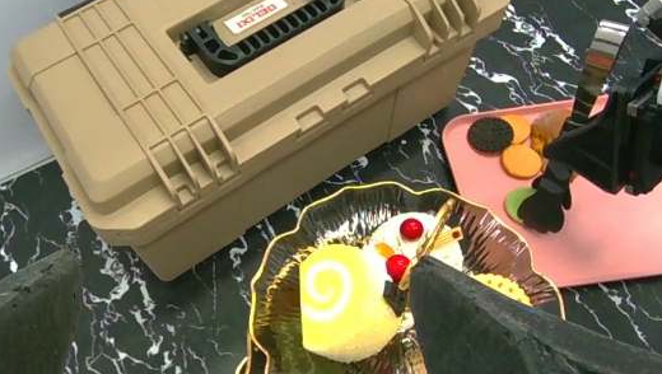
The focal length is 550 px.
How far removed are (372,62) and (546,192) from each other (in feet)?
0.69

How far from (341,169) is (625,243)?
0.989ft

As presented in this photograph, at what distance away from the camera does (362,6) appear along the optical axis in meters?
0.48

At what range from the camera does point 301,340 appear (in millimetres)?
305

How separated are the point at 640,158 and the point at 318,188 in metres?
0.31

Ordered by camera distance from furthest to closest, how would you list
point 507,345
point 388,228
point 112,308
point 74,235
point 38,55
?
point 74,235
point 112,308
point 38,55
point 388,228
point 507,345

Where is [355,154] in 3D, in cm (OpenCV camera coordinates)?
(2.6, -3.7, 63.9)

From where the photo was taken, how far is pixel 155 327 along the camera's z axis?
55.6 centimetres

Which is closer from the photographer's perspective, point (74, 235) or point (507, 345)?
point (507, 345)

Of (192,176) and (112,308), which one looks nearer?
(192,176)

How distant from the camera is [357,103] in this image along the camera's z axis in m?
0.49

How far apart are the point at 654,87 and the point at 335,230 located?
26.5 cm

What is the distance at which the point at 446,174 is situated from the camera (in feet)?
2.15

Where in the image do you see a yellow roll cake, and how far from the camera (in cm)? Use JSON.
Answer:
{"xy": [345, 299], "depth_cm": 28.7}

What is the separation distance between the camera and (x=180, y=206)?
42.7 cm

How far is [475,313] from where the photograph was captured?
11.2 cm

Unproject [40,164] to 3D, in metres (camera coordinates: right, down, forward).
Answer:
(-0.368, -0.029, 0.654)

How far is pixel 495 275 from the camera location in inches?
13.09
